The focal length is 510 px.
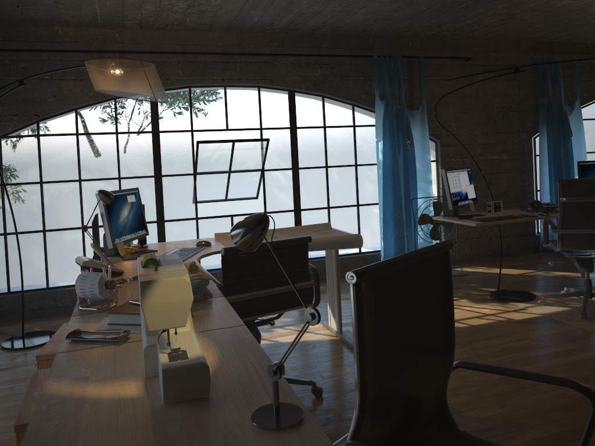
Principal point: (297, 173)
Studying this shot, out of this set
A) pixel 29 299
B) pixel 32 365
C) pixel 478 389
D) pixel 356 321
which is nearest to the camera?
pixel 356 321

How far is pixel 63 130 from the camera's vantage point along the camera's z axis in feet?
65.8

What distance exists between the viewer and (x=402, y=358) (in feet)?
3.88

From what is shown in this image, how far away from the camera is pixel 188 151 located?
19.0 m

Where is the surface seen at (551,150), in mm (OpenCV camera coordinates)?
(2940, -268, 5944)

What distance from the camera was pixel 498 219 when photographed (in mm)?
3743

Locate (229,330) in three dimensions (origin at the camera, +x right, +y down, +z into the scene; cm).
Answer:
(-21, 48, 157)

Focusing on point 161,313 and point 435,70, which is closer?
point 161,313

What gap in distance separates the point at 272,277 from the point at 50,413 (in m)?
1.52

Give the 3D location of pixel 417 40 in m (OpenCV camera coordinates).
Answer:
(1.31, -1.44, 5.59)

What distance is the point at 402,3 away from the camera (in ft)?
14.1

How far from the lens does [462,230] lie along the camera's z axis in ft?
19.0

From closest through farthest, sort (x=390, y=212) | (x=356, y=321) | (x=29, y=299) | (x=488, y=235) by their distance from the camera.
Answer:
(x=356, y=321) → (x=29, y=299) → (x=390, y=212) → (x=488, y=235)

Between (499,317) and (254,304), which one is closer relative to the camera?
(254,304)

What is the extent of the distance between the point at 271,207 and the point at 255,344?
15.4 meters

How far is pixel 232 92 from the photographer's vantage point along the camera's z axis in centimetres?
1917

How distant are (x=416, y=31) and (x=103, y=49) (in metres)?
3.07

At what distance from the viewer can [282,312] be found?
8.36 ft

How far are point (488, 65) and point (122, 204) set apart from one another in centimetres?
454

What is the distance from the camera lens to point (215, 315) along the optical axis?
1731 mm

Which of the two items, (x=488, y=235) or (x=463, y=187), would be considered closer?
(x=463, y=187)

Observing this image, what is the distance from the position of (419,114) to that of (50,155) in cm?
1806

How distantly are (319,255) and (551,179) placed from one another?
43.7 ft
